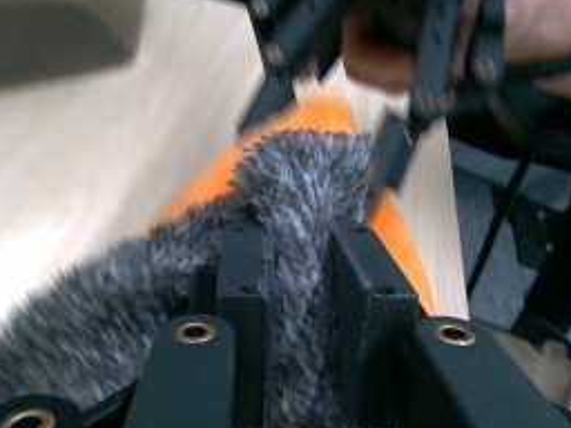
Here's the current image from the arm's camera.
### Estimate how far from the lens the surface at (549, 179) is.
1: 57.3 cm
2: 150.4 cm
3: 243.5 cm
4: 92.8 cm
2

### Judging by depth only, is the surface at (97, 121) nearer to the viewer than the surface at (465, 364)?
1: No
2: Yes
1

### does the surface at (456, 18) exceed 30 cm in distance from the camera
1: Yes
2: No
2

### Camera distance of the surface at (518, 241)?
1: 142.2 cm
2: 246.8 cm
1

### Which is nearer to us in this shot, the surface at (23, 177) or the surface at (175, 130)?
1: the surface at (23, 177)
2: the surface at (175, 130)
1

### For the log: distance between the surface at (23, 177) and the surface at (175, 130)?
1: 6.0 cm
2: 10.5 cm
2

